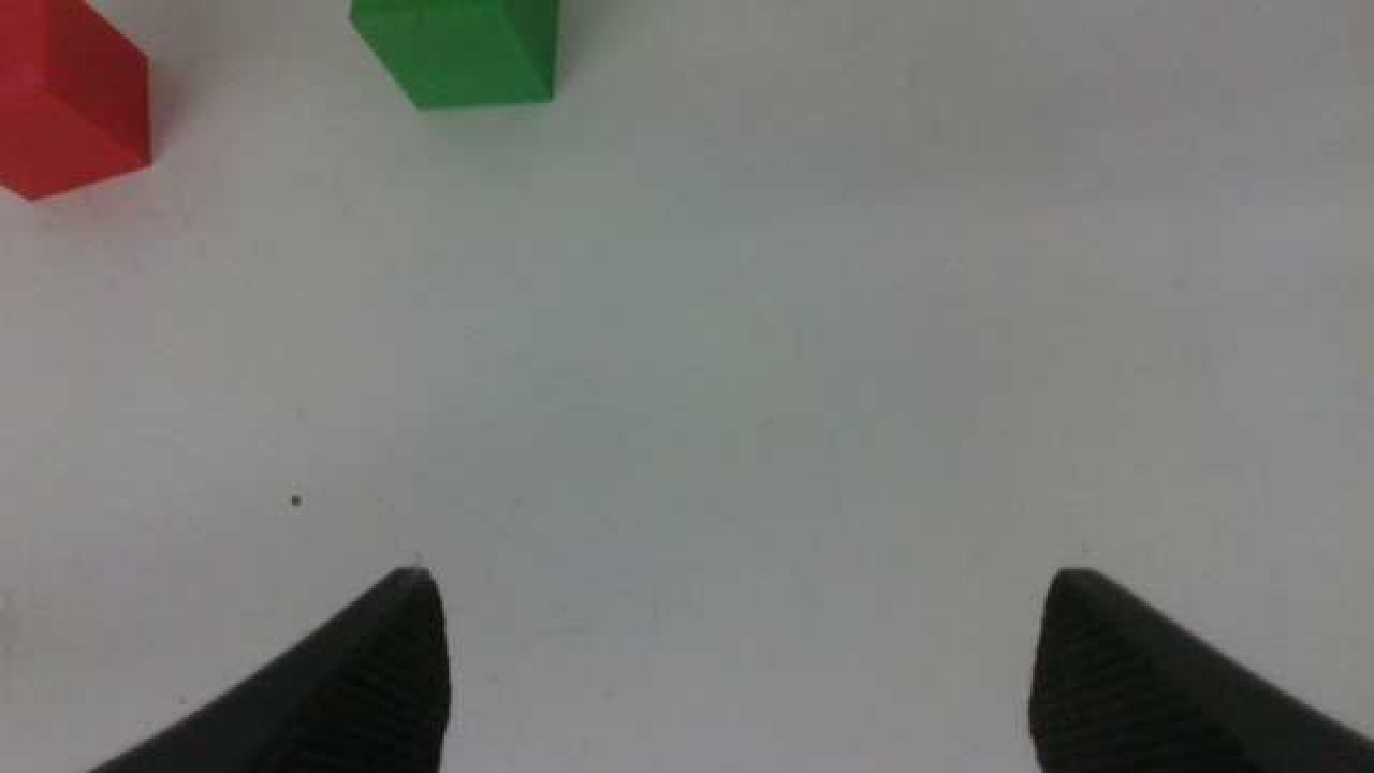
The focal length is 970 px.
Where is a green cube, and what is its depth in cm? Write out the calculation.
Location: (456, 50)
Edge pixels: (376, 55), (554, 55)
Apparent span = 554 - 376 = 178 px
Physical span ~ 6.0 cm
Distance = focal length * physical span / apparent span = 970 * 6.0 / 178 = 32.7 cm
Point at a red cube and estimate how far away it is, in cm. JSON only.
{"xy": [69, 97], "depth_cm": 33.1}
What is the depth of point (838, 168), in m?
0.319
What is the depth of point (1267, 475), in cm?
26.8
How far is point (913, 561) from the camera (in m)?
0.278
